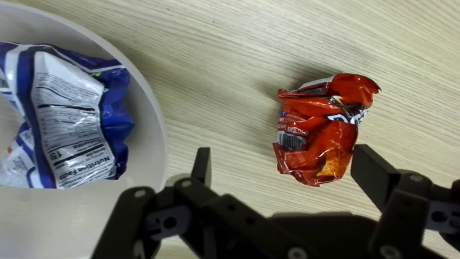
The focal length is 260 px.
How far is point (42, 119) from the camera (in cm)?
20.9
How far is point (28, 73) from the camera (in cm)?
19.1
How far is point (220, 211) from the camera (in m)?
0.087
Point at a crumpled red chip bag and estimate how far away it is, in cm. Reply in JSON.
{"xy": [320, 133], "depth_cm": 25.4}
